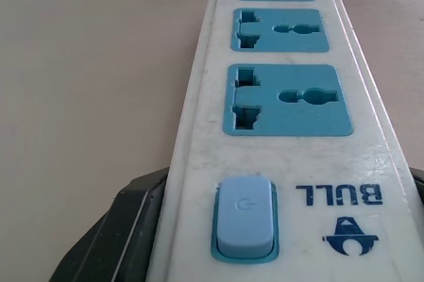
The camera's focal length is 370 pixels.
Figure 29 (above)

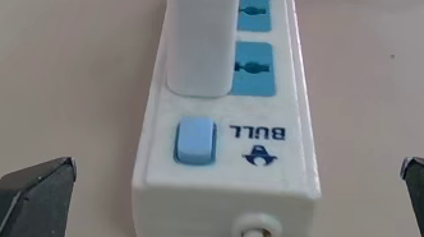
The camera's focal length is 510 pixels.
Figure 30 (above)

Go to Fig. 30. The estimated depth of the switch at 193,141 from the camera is 16 cm.
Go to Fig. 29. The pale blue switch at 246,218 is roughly 1 cm across.
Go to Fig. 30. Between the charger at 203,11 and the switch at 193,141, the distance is 4 cm.
